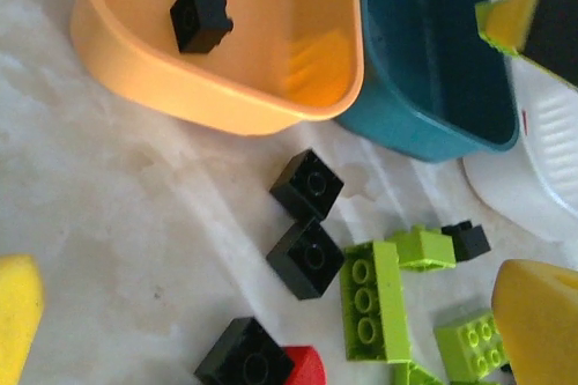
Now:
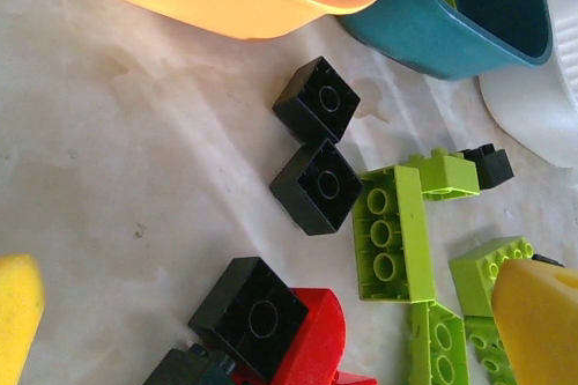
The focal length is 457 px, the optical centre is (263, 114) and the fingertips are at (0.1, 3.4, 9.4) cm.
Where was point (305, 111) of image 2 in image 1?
[295, 194]
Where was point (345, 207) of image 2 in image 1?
[329, 276]
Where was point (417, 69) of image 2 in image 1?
[403, 154]
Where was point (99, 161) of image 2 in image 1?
[129, 235]
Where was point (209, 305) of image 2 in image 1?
[211, 357]
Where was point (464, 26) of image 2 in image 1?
[429, 122]
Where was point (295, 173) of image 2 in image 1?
[286, 246]
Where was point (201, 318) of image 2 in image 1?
[205, 368]
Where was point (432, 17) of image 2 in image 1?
[404, 114]
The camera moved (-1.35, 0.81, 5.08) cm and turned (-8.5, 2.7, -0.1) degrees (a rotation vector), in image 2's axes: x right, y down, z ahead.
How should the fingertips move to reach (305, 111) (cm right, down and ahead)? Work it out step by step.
Match in image 1: (295, 194)
Lens distortion: small
Corrected for the turn = (295, 194) rotated by (8.5, -2.7, 0.1) degrees = (273, 125)
Disparity in x = 273 - 305 = -32 px
Pixels from centre = 273 - 263 = 10 px
Depth = (focal length · move right - pixels from centre · move ahead) / disparity = (457 · (-1.35) - 10 · 5.08) / (-32) = (-616.95 - 50.8) / (-32) = -667.75 / (-32) = 20.9 cm
Right of the camera = (x - centre x) · depth / focal length = (305 - 263) · 20.9 / 457 = 1.9 cm
Down from the camera = (y - centre y) · depth / focal length = (111 - 114) · 20.9 / 457 = -0.1 cm
From the fingertips = (right, down, depth) - fingertips = (1.9, -0.1, 20.9) - (0.1, 3.4, 9.4) = (1.8, -3.5, 11.5) cm
Between the fingers? no
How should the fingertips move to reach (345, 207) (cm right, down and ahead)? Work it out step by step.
Match in image 1: (329, 276)
Lens distortion: small
Corrected for the turn = (329, 276) rotated by (8.5, -2.7, 0.1) degrees = (305, 202)
Disparity in x = 305 - 345 = -40 px
Pixels from centre = 305 - 263 = 42 px
Depth = (focal length · move right - pixels from centre · move ahead) / disparity = (457 · (-1.35) - 42 · 5.08) / (-40) = (-616.95 - 213.36) / (-40) = -830.31 / (-40) = 20.8 cm
Right of the camera = (x - centre x) · depth / focal length = (345 - 263) · 20.8 / 457 = 3.7 cm
Down from the camera = (y - centre y) · depth / focal length = (207 - 114) · 20.8 / 457 = 4.2 cm
From the fingertips = (right, down, depth) - fingertips = (3.7, 4.2, 20.8) - (0.1, 3.4, 9.4) = (3.6, 0.8, 11.4) cm
Between the fingers? no
